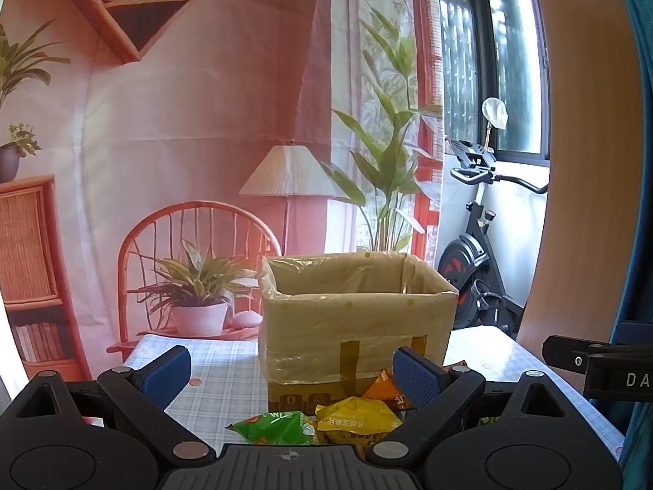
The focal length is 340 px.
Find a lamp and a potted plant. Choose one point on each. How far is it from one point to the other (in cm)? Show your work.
Lamp: at (290, 171), depth ≈ 76.2 cm
Potted plant: at (197, 289), depth ≈ 77.4 cm
Gap in the image plane ≈ 35.0 cm
Depth gap = 77.4 - 76.2 = 1.2 cm
Total distance = sqrt(gap in the image plane^2 + depth gap^2) = sqrt(35.0^2 + 1.2^2) = 35.0 cm
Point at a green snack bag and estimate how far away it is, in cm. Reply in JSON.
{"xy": [287, 428], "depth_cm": 37.7}
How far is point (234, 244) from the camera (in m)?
0.773
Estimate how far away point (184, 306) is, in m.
0.775
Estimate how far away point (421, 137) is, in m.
0.848
